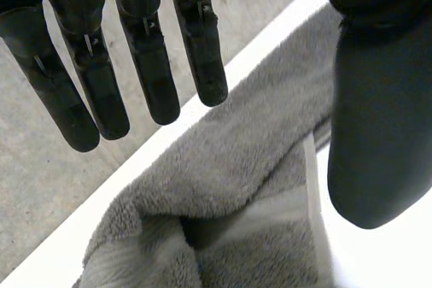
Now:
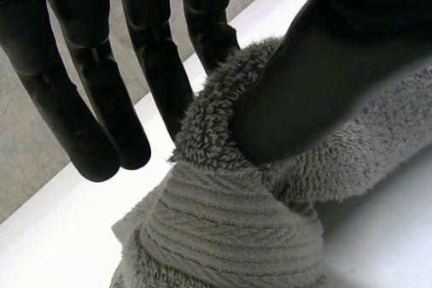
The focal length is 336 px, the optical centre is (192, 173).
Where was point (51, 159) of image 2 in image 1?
out of view
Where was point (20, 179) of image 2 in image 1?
out of view
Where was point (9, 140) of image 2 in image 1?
out of view
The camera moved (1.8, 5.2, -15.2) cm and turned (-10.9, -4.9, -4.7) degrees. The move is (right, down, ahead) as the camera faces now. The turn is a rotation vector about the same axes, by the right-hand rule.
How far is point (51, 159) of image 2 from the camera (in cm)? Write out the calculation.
Match in image 1: out of view, so can't triangulate
Depth ≈ 68.3 cm
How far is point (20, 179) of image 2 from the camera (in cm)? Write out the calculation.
Match in image 1: out of view, so can't triangulate
Depth ≈ 66.5 cm
